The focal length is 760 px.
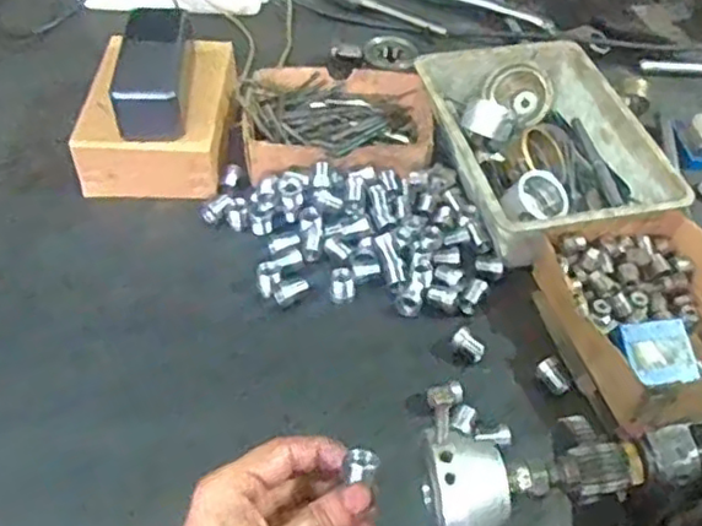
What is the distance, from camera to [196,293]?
0.61 meters

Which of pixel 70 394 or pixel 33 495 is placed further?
pixel 70 394

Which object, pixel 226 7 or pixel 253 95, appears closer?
pixel 253 95

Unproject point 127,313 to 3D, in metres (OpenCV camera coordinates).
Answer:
(-0.172, 0.038, 0.594)

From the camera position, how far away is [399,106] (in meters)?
0.75

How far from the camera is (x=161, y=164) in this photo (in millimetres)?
657

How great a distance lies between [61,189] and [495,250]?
0.38 meters

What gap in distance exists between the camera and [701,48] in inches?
34.39

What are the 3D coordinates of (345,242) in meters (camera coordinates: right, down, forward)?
(-0.004, -0.018, 0.631)

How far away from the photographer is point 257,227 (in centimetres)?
65.2

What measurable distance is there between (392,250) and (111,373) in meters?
0.23

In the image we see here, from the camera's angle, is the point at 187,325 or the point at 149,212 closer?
the point at 187,325

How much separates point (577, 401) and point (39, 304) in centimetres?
40.7

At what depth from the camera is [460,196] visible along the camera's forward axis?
2.219 feet

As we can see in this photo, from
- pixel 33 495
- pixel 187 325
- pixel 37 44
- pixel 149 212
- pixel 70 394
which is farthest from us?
pixel 37 44

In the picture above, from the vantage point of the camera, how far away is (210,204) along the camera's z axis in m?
0.65

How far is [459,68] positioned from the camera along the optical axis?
739mm

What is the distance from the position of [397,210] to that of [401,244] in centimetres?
4.6

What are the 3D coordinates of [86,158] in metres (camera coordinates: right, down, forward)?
(-0.224, -0.089, 0.653)

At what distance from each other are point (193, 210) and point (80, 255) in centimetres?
10.0

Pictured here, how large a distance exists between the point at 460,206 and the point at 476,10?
0.36 m

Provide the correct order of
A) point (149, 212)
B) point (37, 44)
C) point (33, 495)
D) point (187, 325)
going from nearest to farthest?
point (33, 495)
point (187, 325)
point (149, 212)
point (37, 44)

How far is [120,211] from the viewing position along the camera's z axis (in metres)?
0.67
